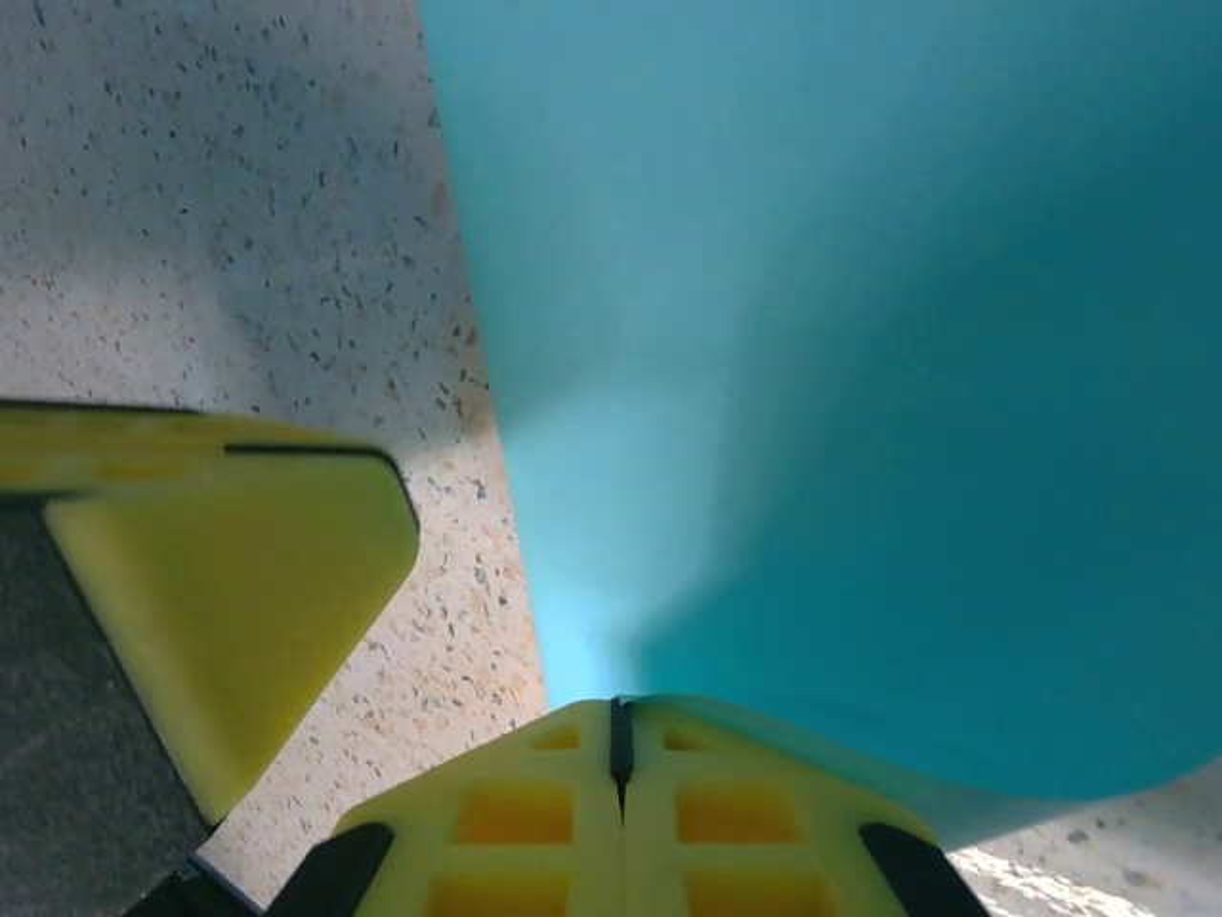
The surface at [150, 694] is 2.4 inches above the countertop.
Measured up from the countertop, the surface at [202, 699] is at 2.3 inches.
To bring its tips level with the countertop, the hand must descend 0.9 inches.
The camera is 3.2 inches above the countertop.
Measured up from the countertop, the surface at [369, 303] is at 0.0 inches.
